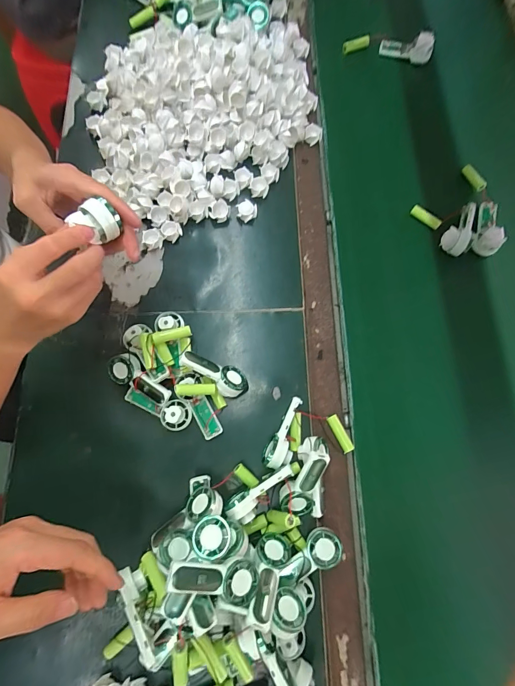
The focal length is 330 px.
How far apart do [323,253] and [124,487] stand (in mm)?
443

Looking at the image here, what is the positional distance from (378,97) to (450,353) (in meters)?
0.576

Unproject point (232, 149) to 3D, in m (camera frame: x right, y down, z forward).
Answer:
(-0.040, -0.320, 0.551)

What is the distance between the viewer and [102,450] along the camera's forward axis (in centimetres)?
46.1

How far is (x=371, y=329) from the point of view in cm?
60.9

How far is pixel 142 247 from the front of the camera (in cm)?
52.3

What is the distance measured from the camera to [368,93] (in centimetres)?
72.1

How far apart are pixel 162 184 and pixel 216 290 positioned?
192 millimetres

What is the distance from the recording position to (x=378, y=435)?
2.066 ft

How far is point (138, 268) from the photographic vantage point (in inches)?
20.78

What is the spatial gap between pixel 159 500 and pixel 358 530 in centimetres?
26.0

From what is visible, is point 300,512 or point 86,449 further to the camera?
point 86,449

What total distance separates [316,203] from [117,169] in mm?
319

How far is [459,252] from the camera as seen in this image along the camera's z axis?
51.1cm

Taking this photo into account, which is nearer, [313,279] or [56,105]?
[313,279]

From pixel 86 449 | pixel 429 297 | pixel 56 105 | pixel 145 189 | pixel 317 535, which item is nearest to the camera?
pixel 317 535

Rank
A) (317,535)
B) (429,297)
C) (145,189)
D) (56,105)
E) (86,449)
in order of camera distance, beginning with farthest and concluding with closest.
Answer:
(56,105) → (429,297) → (145,189) → (86,449) → (317,535)

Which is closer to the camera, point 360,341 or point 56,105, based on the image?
point 360,341

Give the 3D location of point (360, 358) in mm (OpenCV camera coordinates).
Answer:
(192, 29, 620)

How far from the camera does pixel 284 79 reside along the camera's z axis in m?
0.590

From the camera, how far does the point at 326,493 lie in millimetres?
431

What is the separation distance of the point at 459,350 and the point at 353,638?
17.99 inches

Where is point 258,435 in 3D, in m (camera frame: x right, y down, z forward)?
(0.001, 0.124, 0.449)
